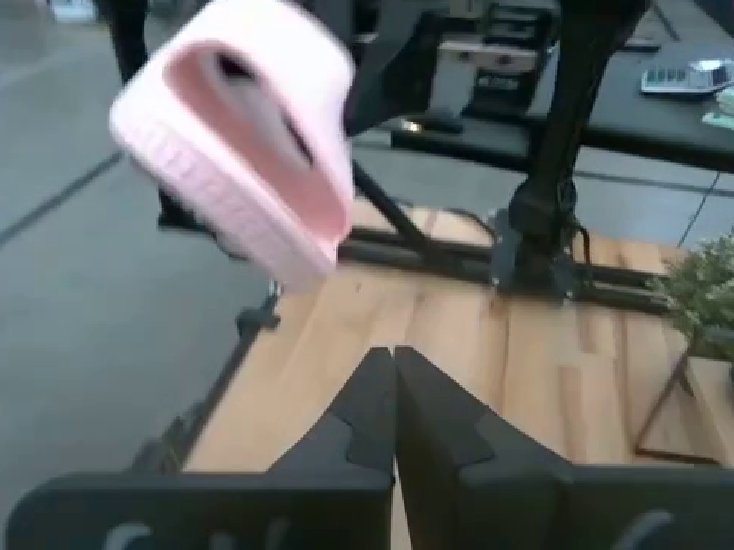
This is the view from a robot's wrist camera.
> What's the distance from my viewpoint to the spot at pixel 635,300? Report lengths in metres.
0.74 metres.
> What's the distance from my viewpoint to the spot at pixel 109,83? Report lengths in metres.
3.89 metres.
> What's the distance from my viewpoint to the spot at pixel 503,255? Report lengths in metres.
0.79 metres.
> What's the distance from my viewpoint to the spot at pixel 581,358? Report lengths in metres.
0.67 metres.
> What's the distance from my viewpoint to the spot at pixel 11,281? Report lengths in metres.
2.08 metres.
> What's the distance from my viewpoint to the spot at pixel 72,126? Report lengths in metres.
3.29 metres.
